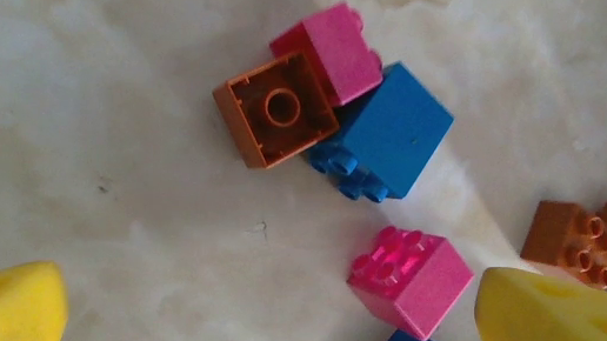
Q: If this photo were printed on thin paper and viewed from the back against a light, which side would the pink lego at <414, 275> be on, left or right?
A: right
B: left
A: B
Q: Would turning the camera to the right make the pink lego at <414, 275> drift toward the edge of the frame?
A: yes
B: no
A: B
